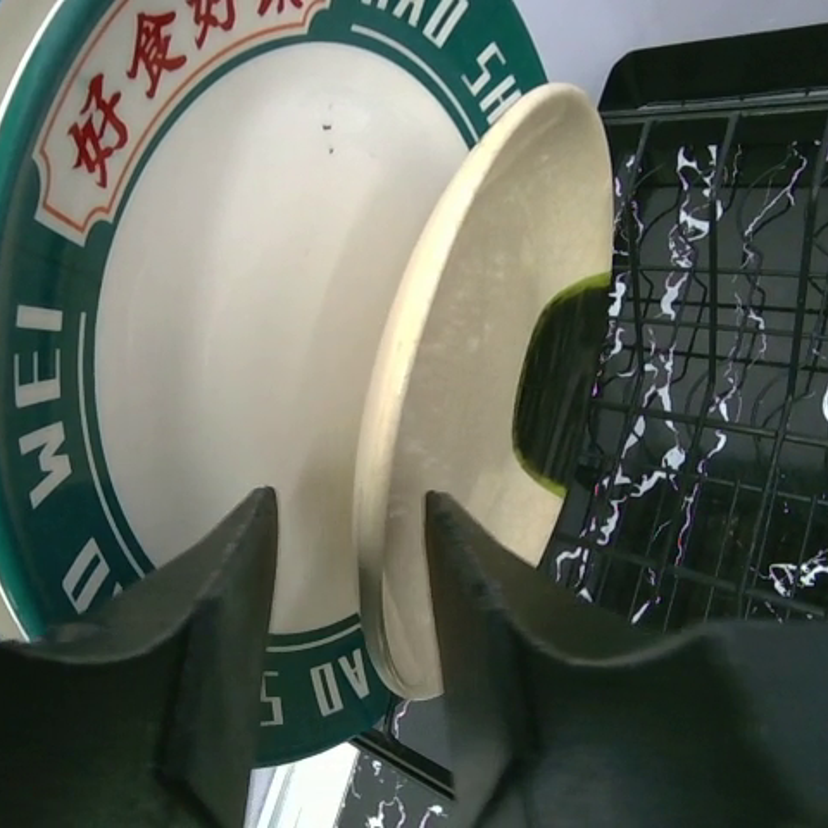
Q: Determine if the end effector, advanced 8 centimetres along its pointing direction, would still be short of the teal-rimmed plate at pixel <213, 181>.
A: No.
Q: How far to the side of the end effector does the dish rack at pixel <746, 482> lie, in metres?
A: 0.218 metres to the right.
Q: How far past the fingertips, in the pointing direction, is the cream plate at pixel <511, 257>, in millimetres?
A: 70 millimetres.
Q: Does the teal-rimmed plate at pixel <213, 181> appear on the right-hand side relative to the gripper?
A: No.
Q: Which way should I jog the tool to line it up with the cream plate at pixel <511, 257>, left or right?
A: Right.
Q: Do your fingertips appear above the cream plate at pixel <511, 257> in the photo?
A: No.
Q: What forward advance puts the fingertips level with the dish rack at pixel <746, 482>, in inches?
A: 5.5 inches.
